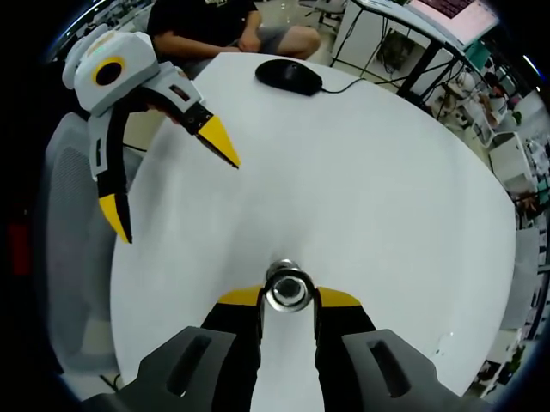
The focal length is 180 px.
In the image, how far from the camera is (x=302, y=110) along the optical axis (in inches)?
9.42

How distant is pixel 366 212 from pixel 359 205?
1.3 centimetres

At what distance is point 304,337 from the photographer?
178 millimetres

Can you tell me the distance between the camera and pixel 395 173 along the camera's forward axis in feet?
0.744

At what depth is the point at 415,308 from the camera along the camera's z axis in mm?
188

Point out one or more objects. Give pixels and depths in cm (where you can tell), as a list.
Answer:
- seated person (232, 21)
- black mouse (289, 75): 22.7 cm

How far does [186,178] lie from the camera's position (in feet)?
0.689

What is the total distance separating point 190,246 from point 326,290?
0.163 metres

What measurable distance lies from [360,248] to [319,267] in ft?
0.185

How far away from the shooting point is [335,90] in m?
0.254

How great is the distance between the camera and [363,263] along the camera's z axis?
20.0 centimetres

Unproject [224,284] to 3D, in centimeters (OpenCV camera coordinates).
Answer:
(-6.4, 8.4, 18.7)

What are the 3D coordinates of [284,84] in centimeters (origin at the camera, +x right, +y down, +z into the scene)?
(0.5, -19.5, 23.5)

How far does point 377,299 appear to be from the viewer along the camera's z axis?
0.625 ft

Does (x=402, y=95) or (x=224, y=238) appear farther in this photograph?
(x=402, y=95)

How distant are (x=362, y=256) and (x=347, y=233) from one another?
0.035 m

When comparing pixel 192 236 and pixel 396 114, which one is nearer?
pixel 192 236

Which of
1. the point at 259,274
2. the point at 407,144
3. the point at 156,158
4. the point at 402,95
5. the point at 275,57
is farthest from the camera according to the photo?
the point at 402,95
